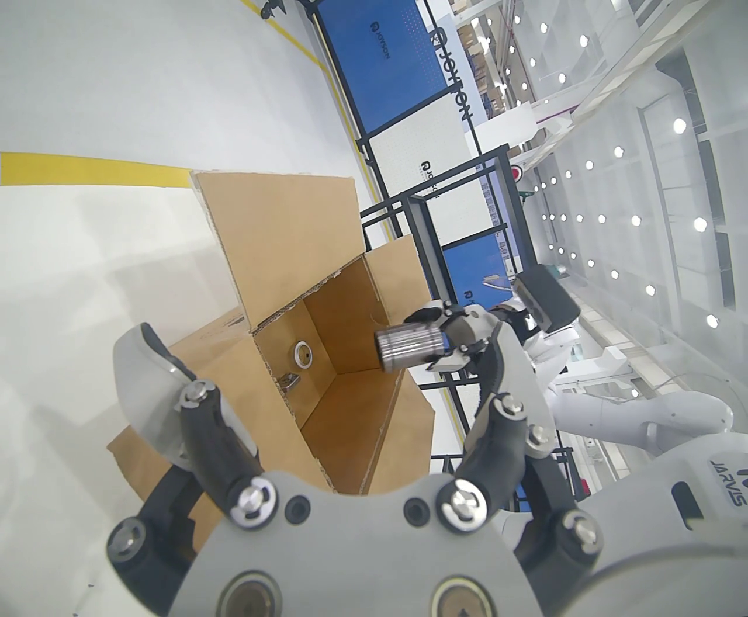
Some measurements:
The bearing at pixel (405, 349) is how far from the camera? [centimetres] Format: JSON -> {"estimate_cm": 32.1}
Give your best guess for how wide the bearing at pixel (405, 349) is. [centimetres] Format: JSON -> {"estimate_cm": 5.0}
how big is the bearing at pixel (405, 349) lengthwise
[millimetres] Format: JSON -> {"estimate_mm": 82}
